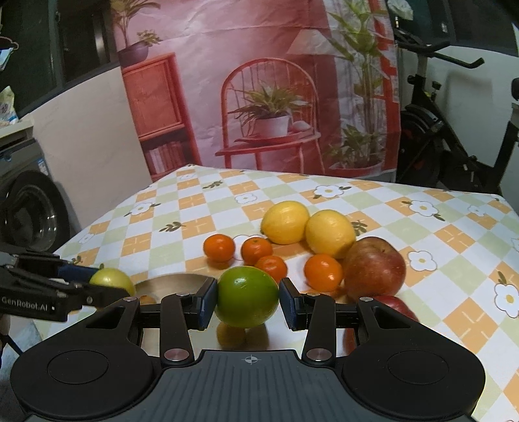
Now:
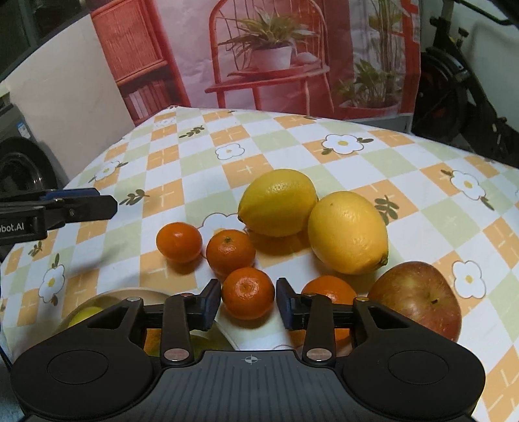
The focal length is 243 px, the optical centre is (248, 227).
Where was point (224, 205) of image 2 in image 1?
[247, 231]
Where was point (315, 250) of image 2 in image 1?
[311, 246]
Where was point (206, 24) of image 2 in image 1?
[218, 94]
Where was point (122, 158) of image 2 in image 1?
[154, 200]
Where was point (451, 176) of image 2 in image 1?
[409, 204]
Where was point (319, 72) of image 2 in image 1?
[312, 138]
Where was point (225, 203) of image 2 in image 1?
[247, 229]
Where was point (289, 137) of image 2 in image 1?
[289, 188]
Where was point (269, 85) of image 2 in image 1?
[269, 151]
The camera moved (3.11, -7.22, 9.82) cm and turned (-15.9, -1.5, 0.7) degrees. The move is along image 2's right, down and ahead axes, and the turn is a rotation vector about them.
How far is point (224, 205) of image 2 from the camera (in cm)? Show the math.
Same point in image 1: (247, 231)
Lens distortion: small
With the camera's turn undone = (247, 231) rotated by (15.9, 1.5, -0.7) degrees = (253, 162)
Shift in y = 162 − 205 = -43 px
Pixels from centre = 162 − 227 = -65 px
Depth = (focal length × move down − pixels from centre × move ahead) ÷ shift = (243 × (-7.22) − (-65) × 9.82) ÷ (-43) = (-1754.46 − (-638.3)) ÷ (-43) = -1116.16 ÷ (-43) = 26.0 cm
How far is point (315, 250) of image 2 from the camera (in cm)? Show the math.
Same point in image 1: (311, 246)
Lens distortion: small
With the camera's turn undone = (311, 246) rotated by (15.9, 1.5, -0.7) degrees = (319, 177)
Shift in y = 177 − 250 = -73 px
Pixels from centre = 177 − 227 = -50 px
Depth = (focal length × move down − pixels from centre × move ahead) ÷ shift = (243 × (-7.22) − (-50) × 9.82) ÷ (-73) = (-1754.46 − (-491)) ÷ (-73) = -1263.46 ÷ (-73) = 17.3 cm
